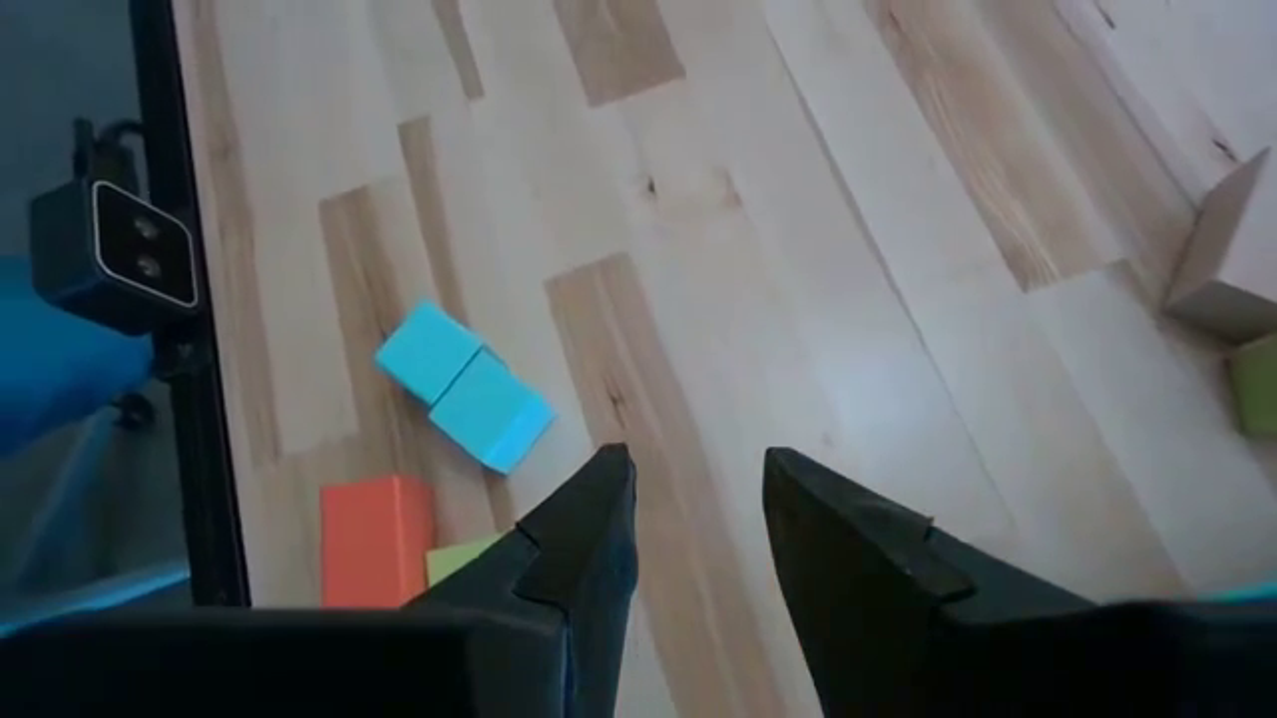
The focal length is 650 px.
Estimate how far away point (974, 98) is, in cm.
27.8
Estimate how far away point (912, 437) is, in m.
0.239
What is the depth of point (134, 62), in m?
0.332
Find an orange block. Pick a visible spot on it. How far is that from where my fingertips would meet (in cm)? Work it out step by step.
Where the fingertips would meet: at (709, 472), depth ≈ 10.9 cm
Orange block: at (374, 539), depth ≈ 21.3 cm
Forward = object depth − fingertip depth = 21.3 − 10.9 = 10.4 cm
Right of the fingertips ≈ -10.1 cm
Down from the fingertips ≈ 4.0 cm
Distance = √(forward² + right² + down²) = √(10.4² + (-10.1)² + 4.0²) = 15.0 cm
